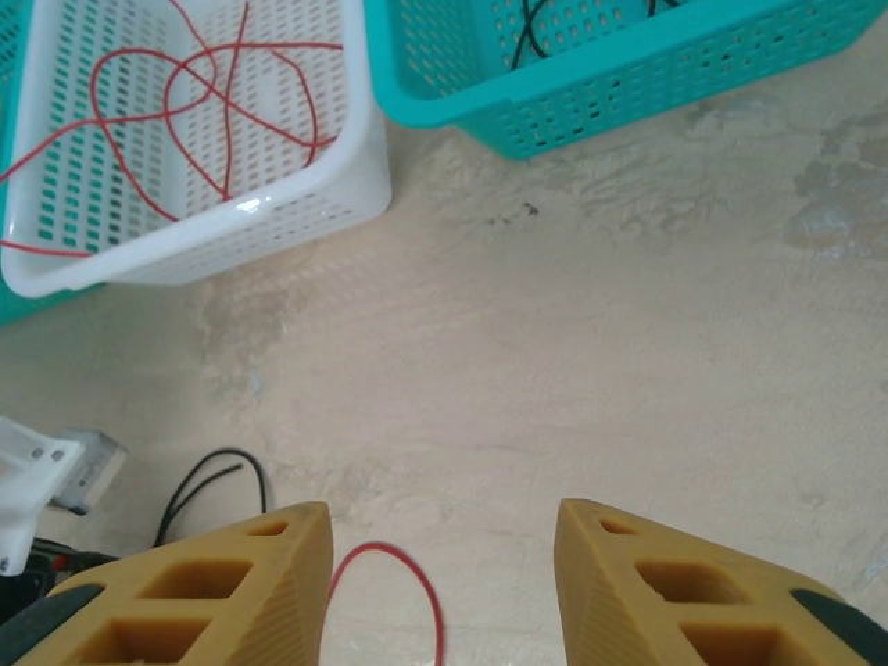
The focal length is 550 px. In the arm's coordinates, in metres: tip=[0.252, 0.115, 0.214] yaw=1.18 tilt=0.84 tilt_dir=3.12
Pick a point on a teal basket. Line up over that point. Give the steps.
Teal basket: at (620, 65)
Going straight down, the gripper lands at: (600, 509)
Offset right in the picture ≈ 0.035 m
Offset up in the picture ≈ 0.167 m
Picture right, in the arm's axes = (cos(yaw), sin(yaw)) = (cos(1.18), sin(1.18)) = (0.381, 0.925)
Picture up, in the arm's axes = (-sin(yaw), cos(yaw)) = (-0.925, 0.381)
Move = offset right × picture right + offset up × picture up = 0.035 × (0.381, 0.925) + 0.167 × (-0.925, 0.381) = (-0.141, 0.096) m
New position = tip + move = (0.252, 0.115) + (-0.141, 0.096) = (0.111, 0.211) m
Distance to move = √((-0.141)² + 0.096²) = 0.171 m
Lined up before the move (within 0.02 m)? 0.171 ≥ 0.02, so no
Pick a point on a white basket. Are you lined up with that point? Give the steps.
White basket: at (72, 200)
Going straight down, the gripper lands at: (600, 509)
Offset right in the picture ≈ -0.331 m
Offset up in the picture ≈ 0.203 m
Picture right, in the arm's axes = (cos(yaw), sin(yaw)) = (cos(1.18), sin(1.18)) = (0.381, 0.925)
Picture up, in the arm's axes = (-sin(yaw), cos(yaw)) = (-0.925, 0.381)
Move = offset right × picture right + offset up × picture up = -0.331 × (0.381, 0.925) + 0.203 × (-0.925, 0.381) = (-0.314, -0.229) m
New position = tip + move = (0.252, 0.115) + (-0.314, -0.229) = (-0.062, -0.114) m
Distance to move = √((-0.314)² + (-0.229)²) = 0.389 m
Lined up (within 0.02 m)? 0.389 ≥ 0.02, so no
